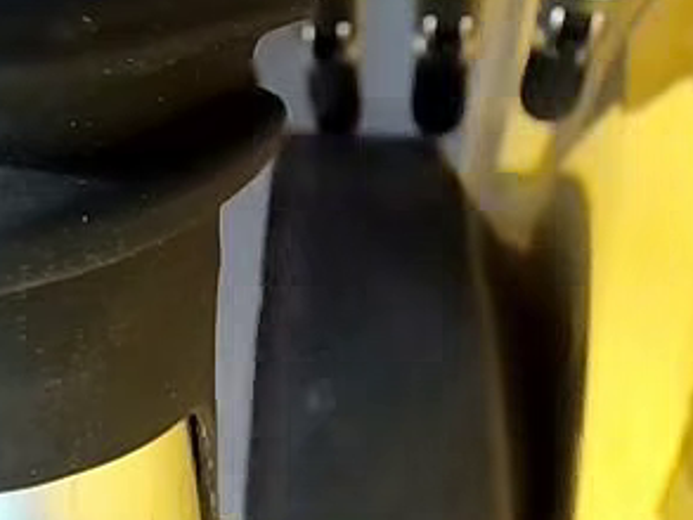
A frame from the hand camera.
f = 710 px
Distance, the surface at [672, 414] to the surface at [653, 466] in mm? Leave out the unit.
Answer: 14
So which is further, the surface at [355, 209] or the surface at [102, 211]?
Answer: surface at [355, 209]
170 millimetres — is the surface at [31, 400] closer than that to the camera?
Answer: Yes
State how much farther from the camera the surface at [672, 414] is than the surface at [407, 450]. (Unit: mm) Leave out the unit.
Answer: 28
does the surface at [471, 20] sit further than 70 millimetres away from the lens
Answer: Yes
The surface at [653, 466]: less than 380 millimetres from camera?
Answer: Yes
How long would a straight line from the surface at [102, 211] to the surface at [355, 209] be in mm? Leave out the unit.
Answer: 91
